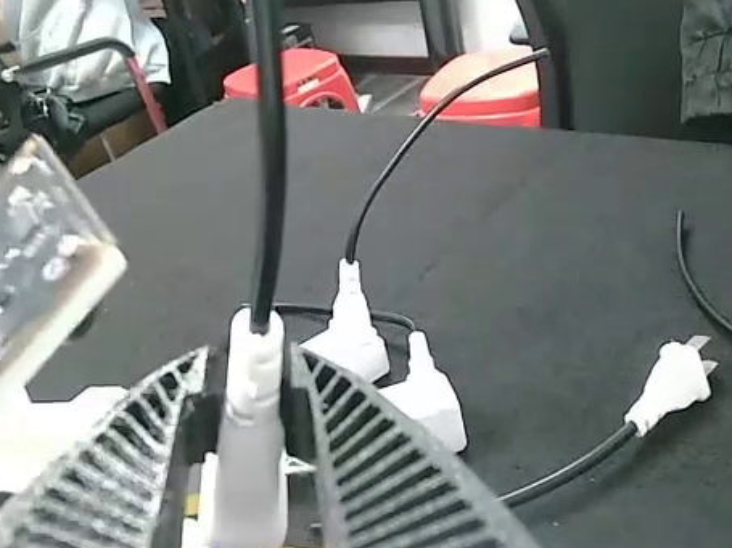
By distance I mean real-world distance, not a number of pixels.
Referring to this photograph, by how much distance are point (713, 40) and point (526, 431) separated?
0.272 meters

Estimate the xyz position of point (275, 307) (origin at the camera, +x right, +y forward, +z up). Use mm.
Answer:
(-53, 423, -20)

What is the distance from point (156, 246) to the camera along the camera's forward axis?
528mm

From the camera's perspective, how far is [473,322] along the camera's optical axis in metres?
0.374

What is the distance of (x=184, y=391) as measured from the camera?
0.114m

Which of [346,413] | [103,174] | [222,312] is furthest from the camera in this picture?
[103,174]

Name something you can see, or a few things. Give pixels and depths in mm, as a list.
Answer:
- white plug (242,460): 121 mm

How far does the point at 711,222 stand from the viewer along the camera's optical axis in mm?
407

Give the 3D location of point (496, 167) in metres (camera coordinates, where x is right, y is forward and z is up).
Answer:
(0.090, 0.516, 0.074)

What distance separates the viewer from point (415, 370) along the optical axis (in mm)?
313

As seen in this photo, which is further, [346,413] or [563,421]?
[563,421]

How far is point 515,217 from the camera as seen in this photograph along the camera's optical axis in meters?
0.455

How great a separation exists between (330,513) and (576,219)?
372mm

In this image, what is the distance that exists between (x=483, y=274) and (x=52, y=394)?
0.819 feet

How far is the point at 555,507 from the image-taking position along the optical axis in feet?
0.897

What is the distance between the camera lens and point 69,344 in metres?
0.437

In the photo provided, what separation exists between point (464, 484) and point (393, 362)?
26.3cm

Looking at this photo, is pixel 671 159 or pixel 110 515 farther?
pixel 671 159
